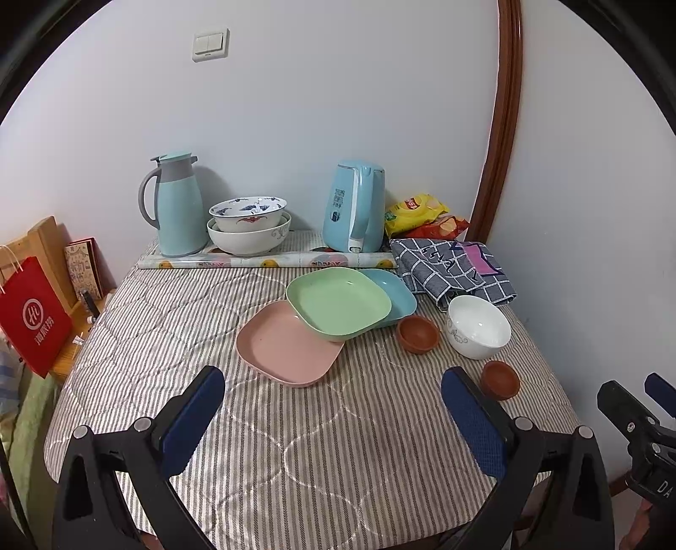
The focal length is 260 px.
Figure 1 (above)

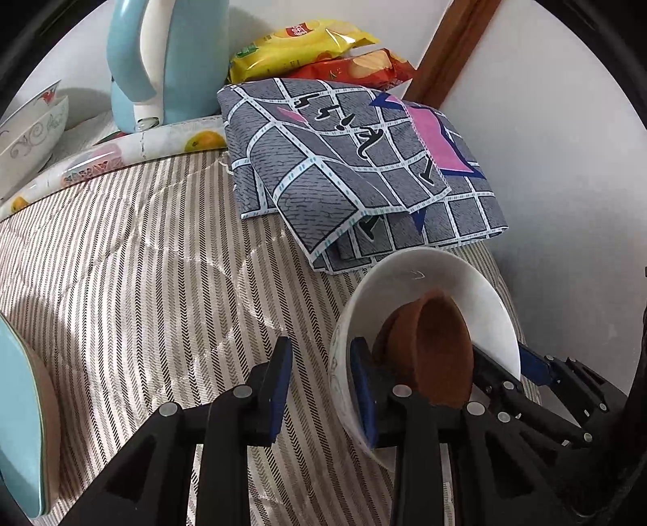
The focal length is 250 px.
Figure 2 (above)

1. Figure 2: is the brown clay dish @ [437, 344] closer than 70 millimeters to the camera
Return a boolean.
false
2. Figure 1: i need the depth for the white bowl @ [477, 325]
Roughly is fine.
roughly 419 millimeters
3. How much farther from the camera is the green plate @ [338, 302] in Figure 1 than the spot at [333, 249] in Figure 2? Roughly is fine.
247 millimeters
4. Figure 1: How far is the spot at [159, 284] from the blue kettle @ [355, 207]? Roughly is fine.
roughly 451 millimeters
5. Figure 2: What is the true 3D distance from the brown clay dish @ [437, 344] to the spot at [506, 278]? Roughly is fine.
roughly 329 millimeters
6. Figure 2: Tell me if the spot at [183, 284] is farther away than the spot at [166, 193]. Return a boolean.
false
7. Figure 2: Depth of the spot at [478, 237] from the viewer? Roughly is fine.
roughly 212 millimeters
